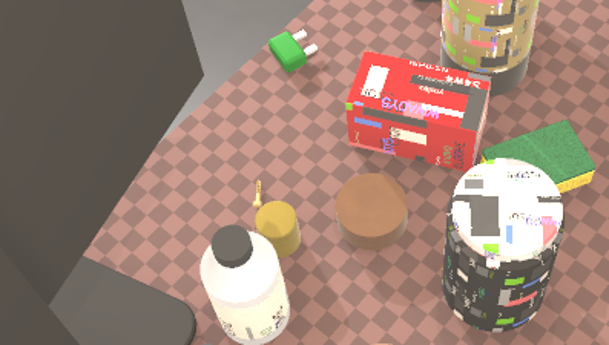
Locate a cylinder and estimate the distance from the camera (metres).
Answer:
(279, 227), 0.839 metres

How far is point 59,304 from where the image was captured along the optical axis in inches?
33.70

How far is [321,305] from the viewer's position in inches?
33.18

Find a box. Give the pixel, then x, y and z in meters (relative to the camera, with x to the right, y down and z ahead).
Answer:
[418,111], at (0.101, -0.055, 0.848)

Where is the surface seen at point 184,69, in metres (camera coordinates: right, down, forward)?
(-0.101, -0.088, 0.817)

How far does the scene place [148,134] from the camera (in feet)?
2.623

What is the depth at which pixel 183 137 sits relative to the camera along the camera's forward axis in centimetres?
94.4

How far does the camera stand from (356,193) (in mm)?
864

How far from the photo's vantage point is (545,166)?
2.816 feet

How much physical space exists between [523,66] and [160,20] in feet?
1.211

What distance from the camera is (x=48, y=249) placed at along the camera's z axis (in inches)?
28.53

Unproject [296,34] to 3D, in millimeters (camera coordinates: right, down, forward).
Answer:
(-8, -142, 981)

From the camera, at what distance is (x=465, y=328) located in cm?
82.0
